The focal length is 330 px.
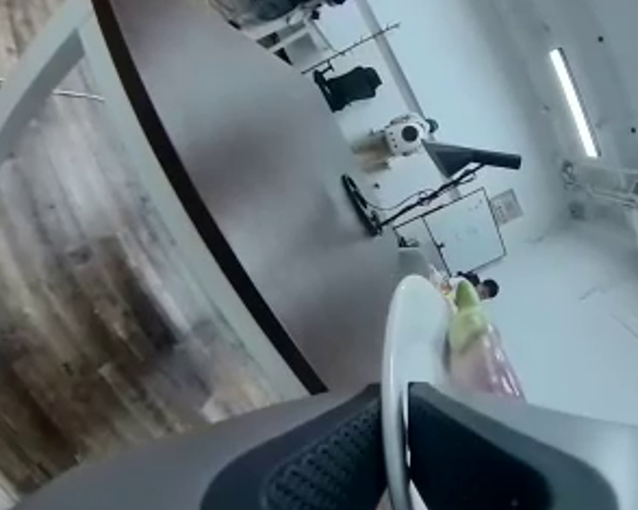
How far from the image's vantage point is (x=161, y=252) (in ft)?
4.192

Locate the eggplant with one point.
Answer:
(480, 348)

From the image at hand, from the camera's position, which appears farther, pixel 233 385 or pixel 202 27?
pixel 233 385

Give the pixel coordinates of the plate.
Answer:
(409,380)

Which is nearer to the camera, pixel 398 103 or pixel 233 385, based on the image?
pixel 233 385

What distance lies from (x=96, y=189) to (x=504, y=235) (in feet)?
15.602

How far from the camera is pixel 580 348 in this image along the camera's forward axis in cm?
230.0

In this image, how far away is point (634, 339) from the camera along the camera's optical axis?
1971 mm

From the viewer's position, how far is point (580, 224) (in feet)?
12.438

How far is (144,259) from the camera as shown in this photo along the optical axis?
3.896 ft

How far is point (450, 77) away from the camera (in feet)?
12.421

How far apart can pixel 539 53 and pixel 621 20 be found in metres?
1.384

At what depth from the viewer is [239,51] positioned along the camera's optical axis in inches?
24.36

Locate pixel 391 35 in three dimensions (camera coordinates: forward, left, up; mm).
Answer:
(3791, -873, 2966)

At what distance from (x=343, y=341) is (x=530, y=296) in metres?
3.687

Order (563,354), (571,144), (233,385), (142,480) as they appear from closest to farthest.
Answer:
1. (142,480)
2. (233,385)
3. (563,354)
4. (571,144)

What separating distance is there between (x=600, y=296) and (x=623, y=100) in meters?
2.186

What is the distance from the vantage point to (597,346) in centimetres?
218.8

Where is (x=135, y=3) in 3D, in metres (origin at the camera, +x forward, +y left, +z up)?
(0.324, 0.239, 0.294)
